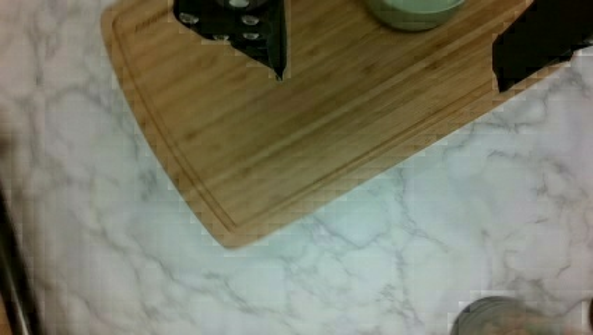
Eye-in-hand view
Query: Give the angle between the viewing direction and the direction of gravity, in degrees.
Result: around 6 deg
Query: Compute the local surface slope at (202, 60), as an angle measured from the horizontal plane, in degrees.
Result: around 4 deg
